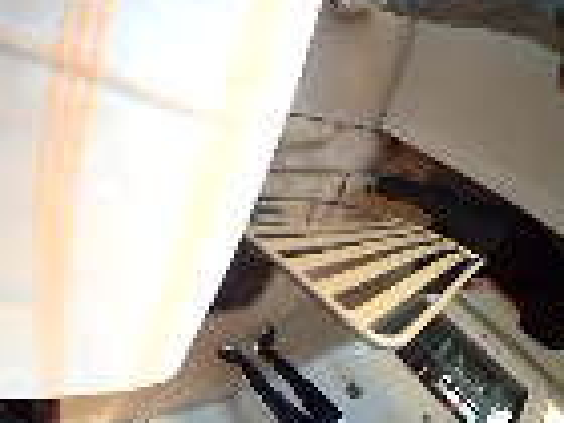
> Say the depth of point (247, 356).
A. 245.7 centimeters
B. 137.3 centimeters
A
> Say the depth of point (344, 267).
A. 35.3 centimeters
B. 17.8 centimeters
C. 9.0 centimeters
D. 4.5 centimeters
A
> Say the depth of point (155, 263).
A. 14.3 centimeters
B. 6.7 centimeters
A
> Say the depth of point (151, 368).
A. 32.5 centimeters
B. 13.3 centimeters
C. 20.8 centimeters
C
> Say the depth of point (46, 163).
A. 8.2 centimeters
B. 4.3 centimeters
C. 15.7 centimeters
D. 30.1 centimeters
A
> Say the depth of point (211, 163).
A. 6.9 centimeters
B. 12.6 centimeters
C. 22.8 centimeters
B
